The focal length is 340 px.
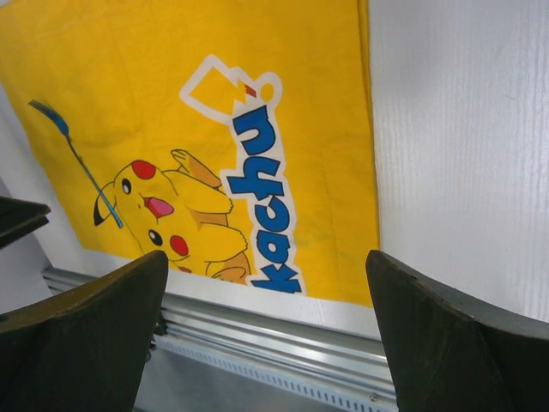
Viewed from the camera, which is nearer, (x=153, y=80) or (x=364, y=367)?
(x=153, y=80)

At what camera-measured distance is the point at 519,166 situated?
0.803 feet

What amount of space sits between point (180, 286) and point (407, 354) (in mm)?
480

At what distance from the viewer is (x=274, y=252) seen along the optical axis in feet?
1.322

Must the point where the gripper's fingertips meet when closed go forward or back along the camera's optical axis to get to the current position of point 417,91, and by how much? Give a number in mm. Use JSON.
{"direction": "forward", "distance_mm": 104}

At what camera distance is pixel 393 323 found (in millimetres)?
118

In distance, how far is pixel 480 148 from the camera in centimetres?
25.1

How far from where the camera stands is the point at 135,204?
483mm

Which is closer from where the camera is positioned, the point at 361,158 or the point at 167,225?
the point at 361,158

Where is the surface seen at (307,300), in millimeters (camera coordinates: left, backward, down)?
(-41, -416, 114)

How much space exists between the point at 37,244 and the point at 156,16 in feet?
2.280

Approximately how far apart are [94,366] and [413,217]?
0.276m

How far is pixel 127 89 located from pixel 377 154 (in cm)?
29.2

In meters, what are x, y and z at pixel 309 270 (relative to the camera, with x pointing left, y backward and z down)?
(-0.040, -0.389, 0.071)

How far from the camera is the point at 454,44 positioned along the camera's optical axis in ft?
0.750

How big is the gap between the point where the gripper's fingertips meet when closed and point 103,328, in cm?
7.3

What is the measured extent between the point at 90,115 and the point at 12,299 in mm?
581

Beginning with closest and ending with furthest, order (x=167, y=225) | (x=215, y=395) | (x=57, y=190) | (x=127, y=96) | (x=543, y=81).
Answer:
(x=543, y=81) → (x=127, y=96) → (x=167, y=225) → (x=57, y=190) → (x=215, y=395)

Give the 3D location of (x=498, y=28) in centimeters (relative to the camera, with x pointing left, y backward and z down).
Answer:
(-14.5, -21.4, -11.6)

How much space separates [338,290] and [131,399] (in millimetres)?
298

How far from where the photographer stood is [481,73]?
229 millimetres

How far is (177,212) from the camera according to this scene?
448 mm

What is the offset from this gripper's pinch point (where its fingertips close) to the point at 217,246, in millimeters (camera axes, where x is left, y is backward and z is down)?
(72, -297, 30)

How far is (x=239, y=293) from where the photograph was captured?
18.59 inches

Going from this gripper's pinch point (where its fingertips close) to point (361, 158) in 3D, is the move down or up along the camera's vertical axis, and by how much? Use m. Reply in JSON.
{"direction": "up", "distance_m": 0.065}

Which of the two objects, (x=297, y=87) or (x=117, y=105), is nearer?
(x=297, y=87)

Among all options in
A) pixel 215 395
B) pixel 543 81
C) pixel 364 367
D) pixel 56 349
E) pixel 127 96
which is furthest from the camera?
pixel 215 395
